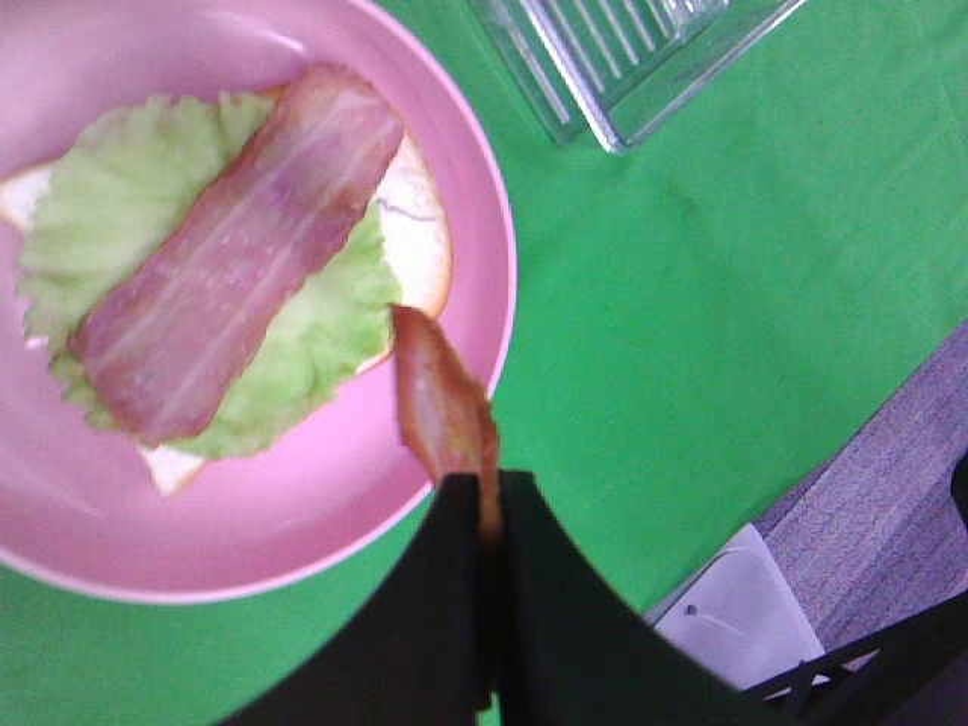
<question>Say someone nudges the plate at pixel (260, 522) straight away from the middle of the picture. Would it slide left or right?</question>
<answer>Left</answer>
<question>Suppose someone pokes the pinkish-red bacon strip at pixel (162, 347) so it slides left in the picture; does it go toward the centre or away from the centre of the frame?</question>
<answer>Away from the centre</answer>
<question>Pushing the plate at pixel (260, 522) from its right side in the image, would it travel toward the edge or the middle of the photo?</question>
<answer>The edge</answer>
